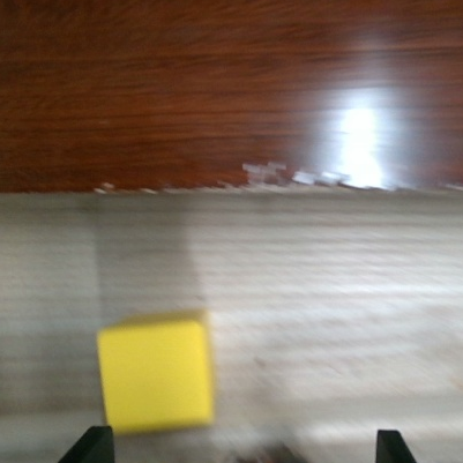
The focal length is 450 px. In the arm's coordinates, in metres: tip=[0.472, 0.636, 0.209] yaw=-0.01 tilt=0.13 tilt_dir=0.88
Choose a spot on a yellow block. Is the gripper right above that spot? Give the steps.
Yellow block: at (154, 357)
Spot straight below the gripper: (245, 377)
Error right in the picture ≈ -0.041 m
Error up in the picture ≈ 0.024 m
Picture right, in the arm's axes = (cos(yaw), sin(yaw)) = (cos(-0.01), sin(-0.01)) = (1.000, -0.010)
Picture up, in the arm's axes = (-sin(yaw), cos(yaw)) = (0.010, 1.000)
Move = error right × picture right + error up × picture up = -0.041 × (1.000, -0.010) + 0.024 × (0.010, 1.000) = (-0.041, 0.024) m
New position = tip + move = (0.472, 0.636) + (-0.041, 0.024) = (0.431, 0.660) m
Length of the move = √((-0.041)² + 0.024²) = 0.048 m
Lined up (within 0.02 m)? 0.048 ≥ 0.02, so no
